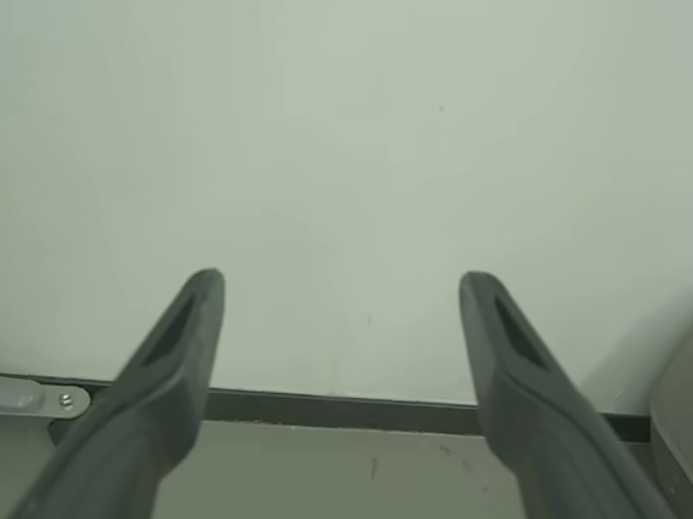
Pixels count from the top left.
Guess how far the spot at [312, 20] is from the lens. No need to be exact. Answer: Approx. 51 centimetres
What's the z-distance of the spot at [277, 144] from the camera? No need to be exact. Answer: Approx. 56 centimetres
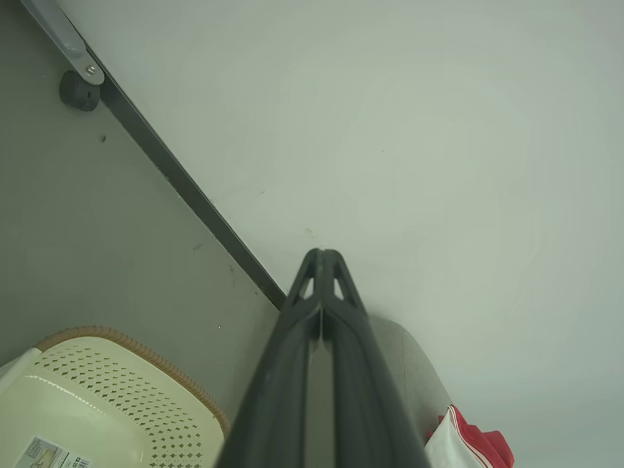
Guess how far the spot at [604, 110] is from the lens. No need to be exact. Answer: Approx. 46 centimetres
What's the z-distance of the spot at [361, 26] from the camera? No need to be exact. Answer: Approx. 46 centimetres
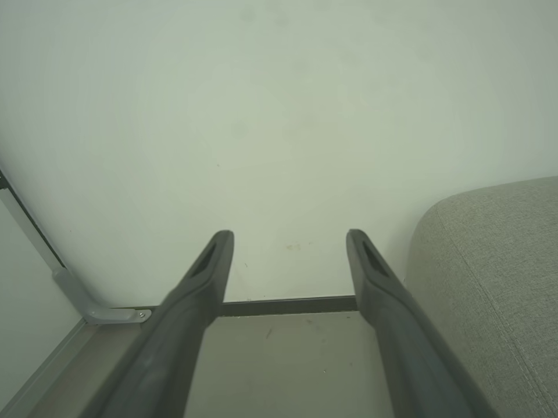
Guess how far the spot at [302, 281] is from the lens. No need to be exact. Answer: Approx. 68 centimetres
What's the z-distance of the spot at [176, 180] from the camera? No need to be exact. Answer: Approx. 62 centimetres
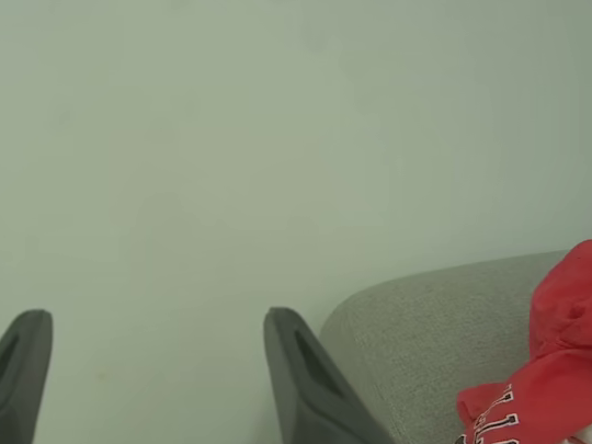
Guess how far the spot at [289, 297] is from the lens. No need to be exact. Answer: Approx. 61 centimetres
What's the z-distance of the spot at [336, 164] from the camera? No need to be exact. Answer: Approx. 57 centimetres
